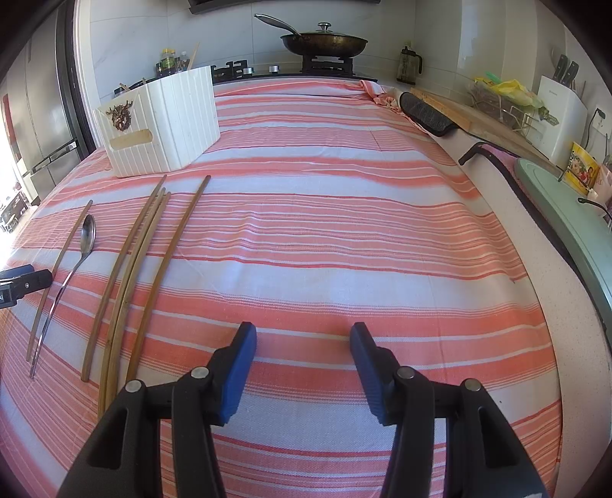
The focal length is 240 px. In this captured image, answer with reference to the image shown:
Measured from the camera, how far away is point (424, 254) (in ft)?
0.510

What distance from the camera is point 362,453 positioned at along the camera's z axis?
8.0 centimetres

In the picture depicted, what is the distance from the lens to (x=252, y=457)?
80 millimetres

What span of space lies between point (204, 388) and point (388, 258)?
13.5cm

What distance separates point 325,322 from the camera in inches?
4.98

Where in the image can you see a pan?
[323,42]

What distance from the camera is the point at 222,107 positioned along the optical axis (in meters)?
0.455

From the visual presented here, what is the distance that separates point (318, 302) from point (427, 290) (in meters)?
0.072

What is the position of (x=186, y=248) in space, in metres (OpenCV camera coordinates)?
(-0.087, -0.012, 0.163)

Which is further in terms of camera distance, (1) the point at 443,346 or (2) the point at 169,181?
(2) the point at 169,181

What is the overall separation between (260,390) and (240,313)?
4.7cm

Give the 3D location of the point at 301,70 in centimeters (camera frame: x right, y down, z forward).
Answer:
(-0.3, -69.9, 63.2)

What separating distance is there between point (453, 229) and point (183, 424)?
0.715 ft

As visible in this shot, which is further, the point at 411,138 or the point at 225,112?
the point at 225,112

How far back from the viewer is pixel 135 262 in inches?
5.95

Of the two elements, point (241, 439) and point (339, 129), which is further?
point (339, 129)

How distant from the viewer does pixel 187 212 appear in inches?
7.40

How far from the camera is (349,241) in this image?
165 millimetres
